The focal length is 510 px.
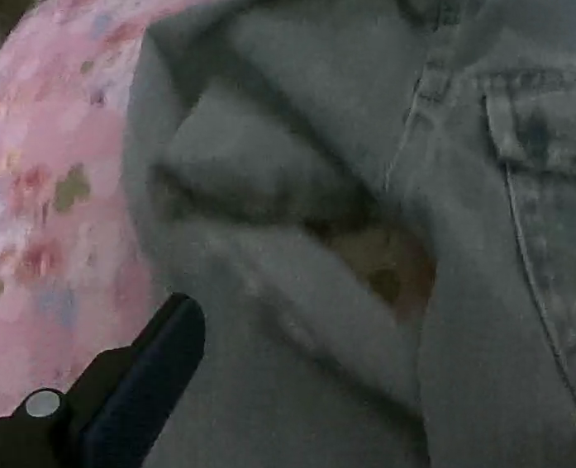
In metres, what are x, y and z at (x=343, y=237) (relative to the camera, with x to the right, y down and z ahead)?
(0.021, 0.001, 0.191)

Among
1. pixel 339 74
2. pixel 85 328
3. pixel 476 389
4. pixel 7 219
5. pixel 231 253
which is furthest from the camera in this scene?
pixel 7 219

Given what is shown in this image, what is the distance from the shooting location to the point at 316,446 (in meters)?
0.146

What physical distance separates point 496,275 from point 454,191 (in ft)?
0.103

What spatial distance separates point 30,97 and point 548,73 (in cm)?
32.1

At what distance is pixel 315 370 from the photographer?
0.486 ft

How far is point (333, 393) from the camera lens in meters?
0.146

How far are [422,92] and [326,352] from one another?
108mm

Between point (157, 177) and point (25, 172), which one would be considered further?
point (25, 172)

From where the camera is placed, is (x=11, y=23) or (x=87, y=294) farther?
(x=11, y=23)

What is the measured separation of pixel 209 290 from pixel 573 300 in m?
0.111

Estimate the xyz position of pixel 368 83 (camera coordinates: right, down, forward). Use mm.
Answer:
(29, -56, 182)

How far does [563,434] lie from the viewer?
11.1 centimetres

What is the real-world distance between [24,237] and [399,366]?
0.209 meters

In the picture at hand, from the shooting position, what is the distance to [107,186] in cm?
24.6

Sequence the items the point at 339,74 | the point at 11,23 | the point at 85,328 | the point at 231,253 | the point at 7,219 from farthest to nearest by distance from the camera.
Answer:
the point at 11,23 > the point at 7,219 > the point at 85,328 > the point at 339,74 > the point at 231,253

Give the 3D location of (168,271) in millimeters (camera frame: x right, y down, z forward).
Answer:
(-40, 13, 167)

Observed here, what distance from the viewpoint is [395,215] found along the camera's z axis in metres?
0.154

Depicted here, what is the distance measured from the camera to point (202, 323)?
0.115 meters

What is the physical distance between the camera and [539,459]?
0.110m

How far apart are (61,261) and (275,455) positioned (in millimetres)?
142

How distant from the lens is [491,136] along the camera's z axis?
0.169m

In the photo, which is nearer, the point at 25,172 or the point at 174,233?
the point at 174,233
